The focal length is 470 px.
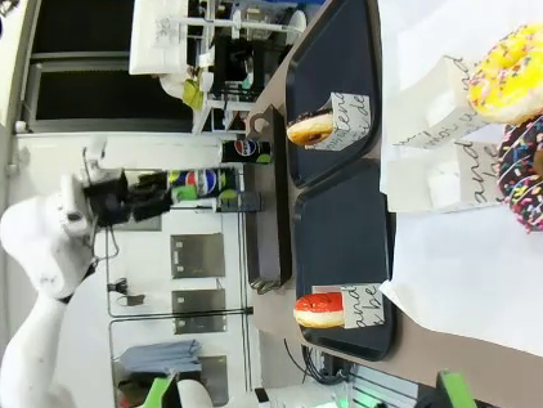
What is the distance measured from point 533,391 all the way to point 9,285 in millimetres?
4211

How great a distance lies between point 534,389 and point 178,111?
4.288 meters

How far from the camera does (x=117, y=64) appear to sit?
4131 mm

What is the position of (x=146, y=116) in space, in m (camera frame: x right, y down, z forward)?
(-1.175, -0.833, 4.228)

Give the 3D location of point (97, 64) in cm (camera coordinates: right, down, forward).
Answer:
(-163.7, -132.9, 406.1)

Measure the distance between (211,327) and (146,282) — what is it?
74.4 centimetres

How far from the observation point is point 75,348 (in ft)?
12.326

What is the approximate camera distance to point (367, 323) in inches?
21.27

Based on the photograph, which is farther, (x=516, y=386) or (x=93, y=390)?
(x=93, y=390)

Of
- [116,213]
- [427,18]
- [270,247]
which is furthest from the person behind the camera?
[270,247]

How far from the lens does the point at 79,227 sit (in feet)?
2.280

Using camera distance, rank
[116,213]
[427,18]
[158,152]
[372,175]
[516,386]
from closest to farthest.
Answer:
[516,386] < [427,18] < [372,175] < [116,213] < [158,152]

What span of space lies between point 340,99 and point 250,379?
13.403 feet

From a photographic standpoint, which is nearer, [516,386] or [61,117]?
[516,386]

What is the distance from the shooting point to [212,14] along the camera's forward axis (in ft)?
8.512

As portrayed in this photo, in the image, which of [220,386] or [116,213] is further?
[220,386]

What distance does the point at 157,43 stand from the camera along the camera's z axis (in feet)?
8.167

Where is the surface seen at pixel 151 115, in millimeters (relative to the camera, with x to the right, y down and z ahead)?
(-1129, -846, 4245)

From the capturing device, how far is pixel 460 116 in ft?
1.152

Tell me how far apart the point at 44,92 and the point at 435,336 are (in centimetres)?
431.9

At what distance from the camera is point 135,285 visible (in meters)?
4.066

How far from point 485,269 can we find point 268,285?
2.314ft

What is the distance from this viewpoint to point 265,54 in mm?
2771
